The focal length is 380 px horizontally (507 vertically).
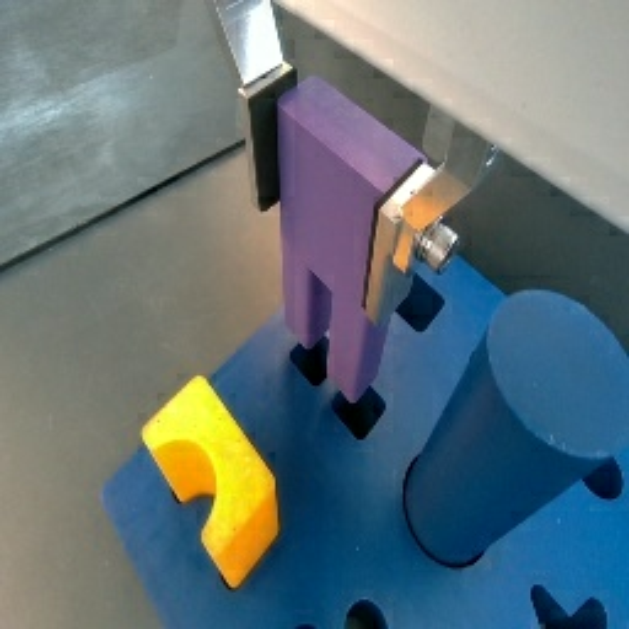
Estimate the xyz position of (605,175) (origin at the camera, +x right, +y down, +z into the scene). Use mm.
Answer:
(48, -17, 61)

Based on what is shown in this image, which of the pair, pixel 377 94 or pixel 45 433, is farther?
pixel 377 94

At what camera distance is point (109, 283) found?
30.5 centimetres

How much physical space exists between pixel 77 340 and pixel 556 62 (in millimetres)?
307

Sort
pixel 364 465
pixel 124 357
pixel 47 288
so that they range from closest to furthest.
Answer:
1. pixel 364 465
2. pixel 124 357
3. pixel 47 288

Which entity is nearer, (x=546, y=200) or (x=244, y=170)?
(x=546, y=200)

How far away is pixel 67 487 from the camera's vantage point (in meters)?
0.234

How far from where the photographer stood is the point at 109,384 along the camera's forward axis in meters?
0.266

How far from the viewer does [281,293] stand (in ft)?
0.999

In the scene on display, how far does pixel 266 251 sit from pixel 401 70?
0.816 ft

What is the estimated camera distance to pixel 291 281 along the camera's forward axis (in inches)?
7.22

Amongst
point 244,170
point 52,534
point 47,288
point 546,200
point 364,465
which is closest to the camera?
point 364,465

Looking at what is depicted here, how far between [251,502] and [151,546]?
0.071 metres

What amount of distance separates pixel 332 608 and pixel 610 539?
0.134 m

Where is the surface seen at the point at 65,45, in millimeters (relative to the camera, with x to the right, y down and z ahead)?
(-203, -169, 318)

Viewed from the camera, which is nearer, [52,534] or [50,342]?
[52,534]

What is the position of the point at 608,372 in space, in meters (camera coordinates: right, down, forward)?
(0.083, 0.012, 0.105)

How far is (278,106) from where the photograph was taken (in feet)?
0.432

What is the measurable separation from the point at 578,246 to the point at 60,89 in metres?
0.400

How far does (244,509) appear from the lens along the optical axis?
5.28 inches

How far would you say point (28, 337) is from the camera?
281mm

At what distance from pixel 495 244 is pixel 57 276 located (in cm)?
34.1

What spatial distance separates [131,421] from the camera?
0.833ft
